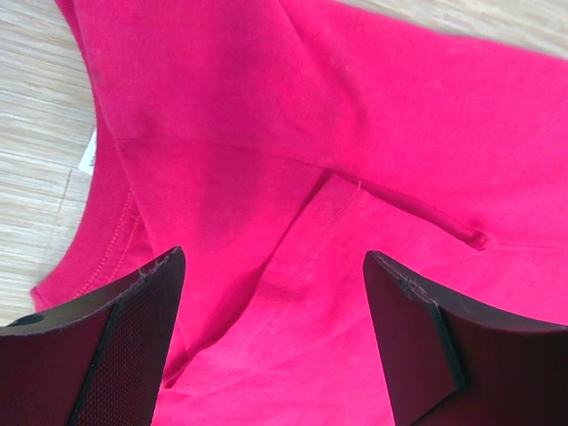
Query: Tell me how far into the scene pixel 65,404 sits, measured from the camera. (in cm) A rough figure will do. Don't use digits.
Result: Seven centimetres.
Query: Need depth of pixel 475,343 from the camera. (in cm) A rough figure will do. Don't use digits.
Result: Seven centimetres.
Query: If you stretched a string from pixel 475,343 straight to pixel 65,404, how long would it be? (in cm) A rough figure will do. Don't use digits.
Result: Eight centimetres.
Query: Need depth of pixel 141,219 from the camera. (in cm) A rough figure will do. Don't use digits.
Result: Eighteen centimetres.
